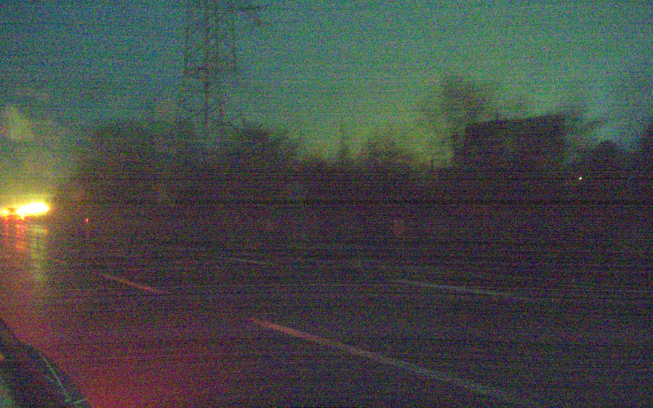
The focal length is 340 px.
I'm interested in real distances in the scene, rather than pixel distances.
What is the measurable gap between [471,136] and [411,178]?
6.00 metres

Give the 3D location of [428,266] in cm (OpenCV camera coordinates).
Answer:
(618, 353, 1956)

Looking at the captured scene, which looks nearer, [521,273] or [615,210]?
[615,210]

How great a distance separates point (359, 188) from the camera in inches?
869

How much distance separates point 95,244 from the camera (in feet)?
52.9

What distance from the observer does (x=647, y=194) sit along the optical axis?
15.0m

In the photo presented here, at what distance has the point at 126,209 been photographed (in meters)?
38.7

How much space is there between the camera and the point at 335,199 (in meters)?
23.6

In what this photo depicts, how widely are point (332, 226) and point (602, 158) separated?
13.9 metres

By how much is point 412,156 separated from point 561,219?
846 cm

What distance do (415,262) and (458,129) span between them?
9.45m

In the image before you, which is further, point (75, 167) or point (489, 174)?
point (75, 167)

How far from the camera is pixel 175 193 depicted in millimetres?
34963

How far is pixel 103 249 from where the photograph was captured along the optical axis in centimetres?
1374

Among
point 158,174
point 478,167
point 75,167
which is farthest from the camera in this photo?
point 75,167

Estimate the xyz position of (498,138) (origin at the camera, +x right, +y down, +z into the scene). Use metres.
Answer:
(9.40, -3.34, 18.01)

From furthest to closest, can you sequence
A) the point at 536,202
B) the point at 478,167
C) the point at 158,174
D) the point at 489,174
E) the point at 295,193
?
the point at 158,174
the point at 295,193
the point at 478,167
the point at 489,174
the point at 536,202

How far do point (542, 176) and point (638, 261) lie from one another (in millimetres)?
5229

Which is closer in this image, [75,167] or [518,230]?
[518,230]

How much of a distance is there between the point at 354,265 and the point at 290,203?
6.62 meters

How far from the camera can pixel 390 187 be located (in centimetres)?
2186

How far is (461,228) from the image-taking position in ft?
58.3

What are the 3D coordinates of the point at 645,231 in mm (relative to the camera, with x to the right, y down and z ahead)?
(13562, 1178, 14222)
